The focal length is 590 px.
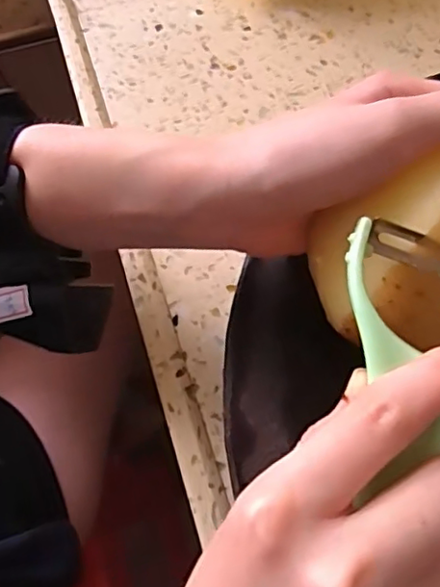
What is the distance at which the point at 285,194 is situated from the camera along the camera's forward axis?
0.626ft

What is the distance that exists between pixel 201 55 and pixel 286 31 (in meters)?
0.058

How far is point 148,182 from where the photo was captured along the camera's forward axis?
207 mm

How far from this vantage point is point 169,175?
0.202 metres

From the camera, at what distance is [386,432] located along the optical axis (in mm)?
158

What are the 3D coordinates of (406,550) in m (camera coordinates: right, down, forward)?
(0.043, 0.057, 0.151)

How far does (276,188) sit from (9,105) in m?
0.125

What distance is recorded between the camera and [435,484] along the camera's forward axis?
15.7 cm

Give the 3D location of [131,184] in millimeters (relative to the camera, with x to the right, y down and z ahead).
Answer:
(-32, -41, 210)

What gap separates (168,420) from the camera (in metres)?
0.274

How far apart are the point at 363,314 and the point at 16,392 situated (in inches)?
17.66

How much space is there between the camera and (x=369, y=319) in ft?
0.580

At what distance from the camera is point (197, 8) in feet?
1.200

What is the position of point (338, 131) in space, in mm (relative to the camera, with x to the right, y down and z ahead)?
(37, -52, 180)

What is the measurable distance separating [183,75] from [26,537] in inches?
13.60

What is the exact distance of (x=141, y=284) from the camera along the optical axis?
0.970ft
